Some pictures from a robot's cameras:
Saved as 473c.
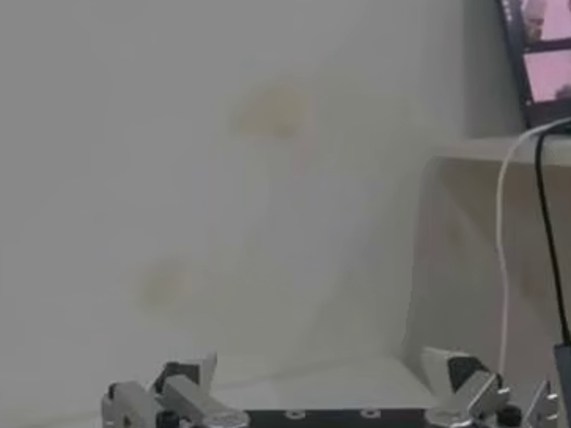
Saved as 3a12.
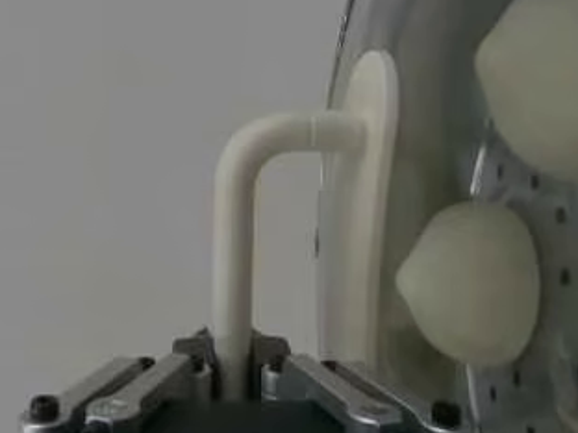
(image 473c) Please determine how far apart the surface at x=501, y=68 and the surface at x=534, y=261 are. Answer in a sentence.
In the real scene, the surface at x=501, y=68 and the surface at x=534, y=261 are separated by 26.4 cm, point to point.

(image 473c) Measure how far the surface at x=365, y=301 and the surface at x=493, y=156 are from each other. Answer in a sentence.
The distance from the surface at x=365, y=301 to the surface at x=493, y=156 is 24.3 cm.

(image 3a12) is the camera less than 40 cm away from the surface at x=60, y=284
No.

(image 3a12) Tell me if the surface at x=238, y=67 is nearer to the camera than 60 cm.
Yes.

